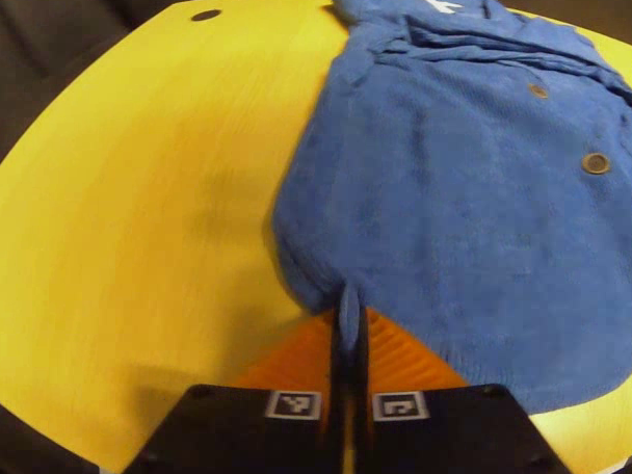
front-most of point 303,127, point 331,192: Point 331,192
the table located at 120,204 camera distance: 22.1 centimeters
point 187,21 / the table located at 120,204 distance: 41.8 centimeters
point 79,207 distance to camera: 22.3 centimeters
